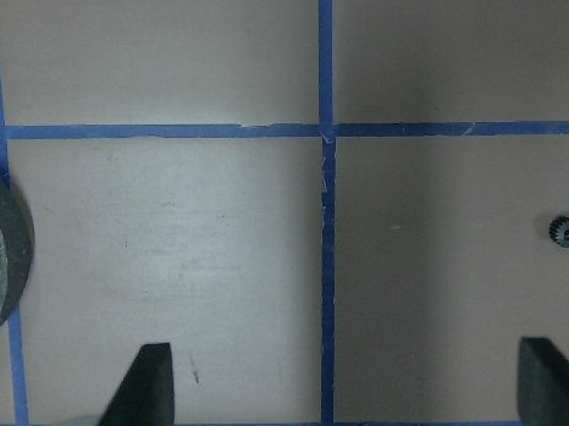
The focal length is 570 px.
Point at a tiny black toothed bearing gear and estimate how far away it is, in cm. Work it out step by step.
Position in the image: (567, 232)
Opposite edges: (566, 216), (566, 247)
Size in the image = 247 − 216 = 31 px
True size ≈ 2.3 cm
Depth = focal length × true size / size in the image = 570 × 2.3 / 31 = 42.3 cm
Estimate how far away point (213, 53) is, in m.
0.404
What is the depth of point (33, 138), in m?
0.413
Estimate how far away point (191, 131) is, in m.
0.413
